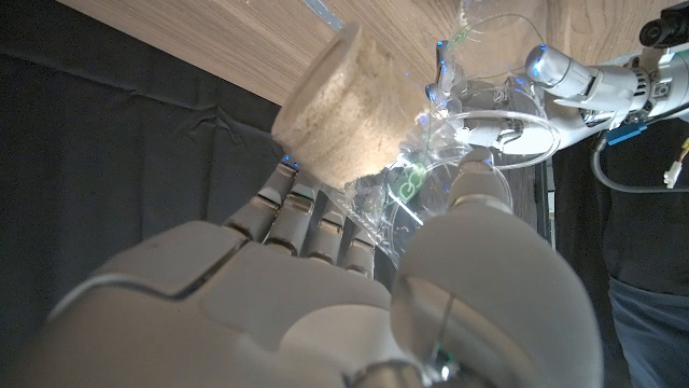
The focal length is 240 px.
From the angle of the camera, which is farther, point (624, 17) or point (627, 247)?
point (627, 247)

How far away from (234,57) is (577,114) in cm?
48.4

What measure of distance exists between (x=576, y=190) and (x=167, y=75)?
2.025m

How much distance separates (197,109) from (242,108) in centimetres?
8.7

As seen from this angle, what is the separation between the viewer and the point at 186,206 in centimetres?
43.2

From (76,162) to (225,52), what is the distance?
26.4 cm

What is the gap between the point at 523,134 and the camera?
22.8 centimetres

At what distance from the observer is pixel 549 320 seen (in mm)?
49

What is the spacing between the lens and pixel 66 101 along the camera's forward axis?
335mm

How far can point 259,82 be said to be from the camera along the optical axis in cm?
48.9

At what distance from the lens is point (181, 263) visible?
0.197 ft

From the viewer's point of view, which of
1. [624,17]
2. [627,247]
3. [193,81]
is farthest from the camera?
[627,247]

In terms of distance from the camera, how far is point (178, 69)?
43.0cm

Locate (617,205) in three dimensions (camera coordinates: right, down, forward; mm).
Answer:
(1352, 13, 1204)

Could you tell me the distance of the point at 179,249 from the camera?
6.3 centimetres

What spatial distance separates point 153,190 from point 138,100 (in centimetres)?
13.5

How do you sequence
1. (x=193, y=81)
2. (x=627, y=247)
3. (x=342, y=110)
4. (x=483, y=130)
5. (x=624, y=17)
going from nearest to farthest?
1. (x=342, y=110)
2. (x=483, y=130)
3. (x=624, y=17)
4. (x=193, y=81)
5. (x=627, y=247)

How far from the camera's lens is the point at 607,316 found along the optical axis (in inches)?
49.92

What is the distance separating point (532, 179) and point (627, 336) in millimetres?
931

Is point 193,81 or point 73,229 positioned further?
point 193,81

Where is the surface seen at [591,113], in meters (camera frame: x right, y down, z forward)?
(0.218, -0.074, 0.215)

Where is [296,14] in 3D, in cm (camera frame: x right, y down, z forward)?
(-7.2, -24.1, 33.3)

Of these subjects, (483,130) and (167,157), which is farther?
(167,157)
